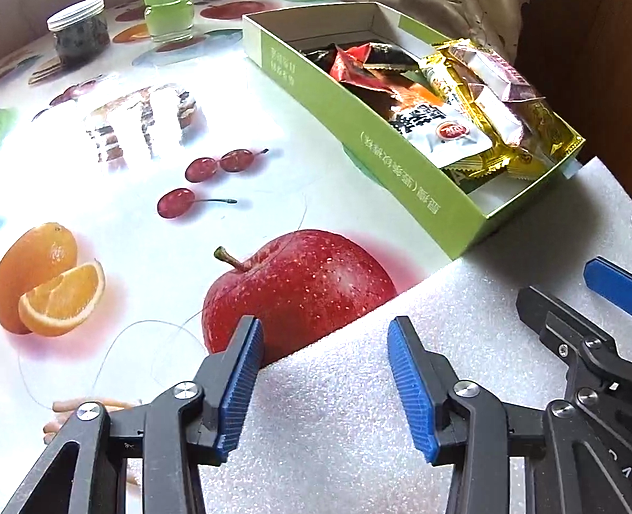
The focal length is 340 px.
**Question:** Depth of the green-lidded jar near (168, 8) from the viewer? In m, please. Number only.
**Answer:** 0.245

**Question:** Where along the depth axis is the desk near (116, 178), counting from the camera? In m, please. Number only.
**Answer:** 0.166

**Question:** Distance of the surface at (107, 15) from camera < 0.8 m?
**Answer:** yes

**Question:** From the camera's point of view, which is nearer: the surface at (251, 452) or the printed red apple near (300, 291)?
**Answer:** surface at (251, 452)

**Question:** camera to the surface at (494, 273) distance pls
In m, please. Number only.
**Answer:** 0.145

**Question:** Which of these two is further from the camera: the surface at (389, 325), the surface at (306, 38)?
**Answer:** surface at (306, 38)

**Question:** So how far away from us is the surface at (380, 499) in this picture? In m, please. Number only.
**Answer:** 0.093

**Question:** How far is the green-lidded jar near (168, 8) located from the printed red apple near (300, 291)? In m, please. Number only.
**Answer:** 0.312

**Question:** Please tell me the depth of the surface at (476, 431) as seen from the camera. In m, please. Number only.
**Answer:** 0.061

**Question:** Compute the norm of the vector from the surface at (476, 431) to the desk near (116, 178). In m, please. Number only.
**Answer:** 0.201

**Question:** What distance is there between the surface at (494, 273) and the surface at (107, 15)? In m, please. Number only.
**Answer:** 0.591

